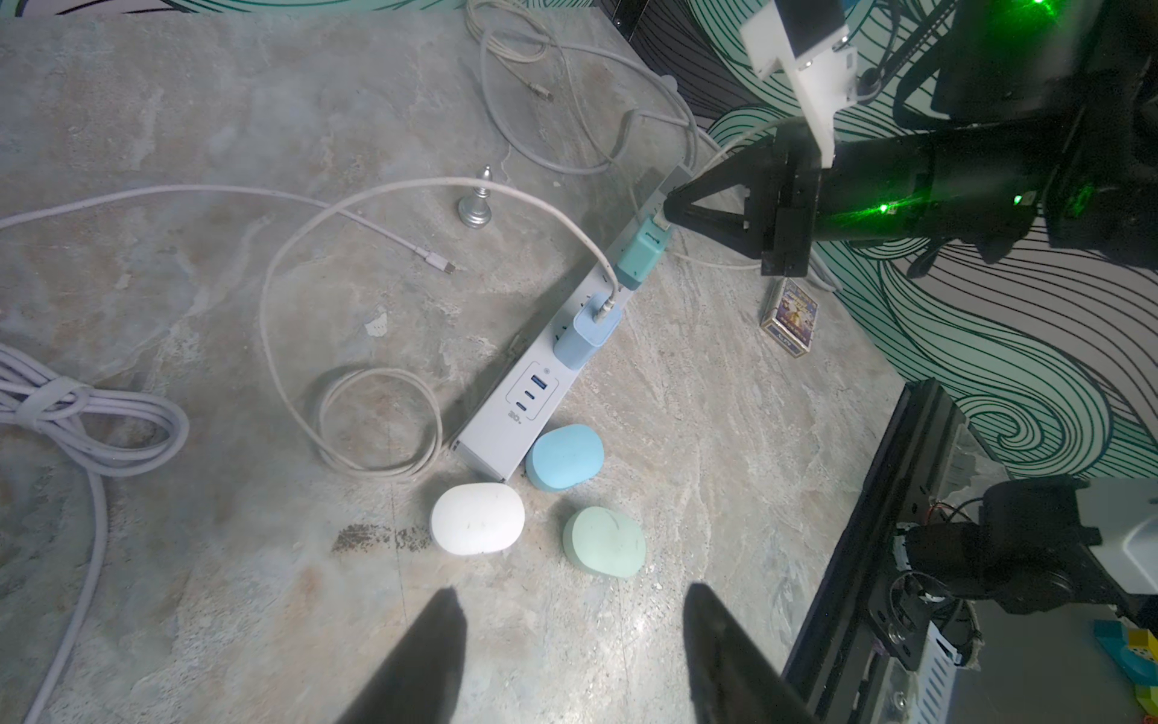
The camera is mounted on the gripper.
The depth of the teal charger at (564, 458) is 11.6in.
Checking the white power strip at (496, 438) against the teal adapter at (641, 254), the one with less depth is the white power strip.
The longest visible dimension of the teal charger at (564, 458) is 2.4in.
